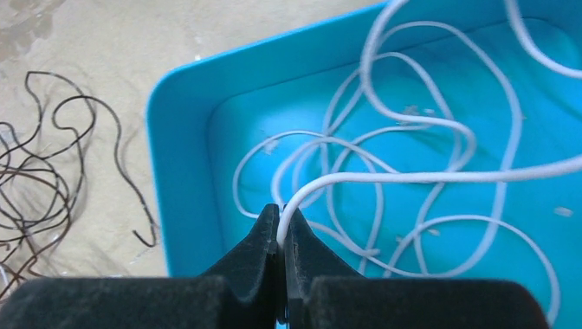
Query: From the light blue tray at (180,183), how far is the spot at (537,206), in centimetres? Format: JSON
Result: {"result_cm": 16}
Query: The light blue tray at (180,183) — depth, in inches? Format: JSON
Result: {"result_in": 7}
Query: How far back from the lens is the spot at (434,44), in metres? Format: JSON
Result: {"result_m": 0.18}
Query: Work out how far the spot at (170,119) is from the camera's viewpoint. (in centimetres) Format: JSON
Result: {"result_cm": 17}
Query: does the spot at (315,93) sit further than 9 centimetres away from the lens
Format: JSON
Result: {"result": true}
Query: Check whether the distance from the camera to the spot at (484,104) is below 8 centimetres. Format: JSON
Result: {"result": false}
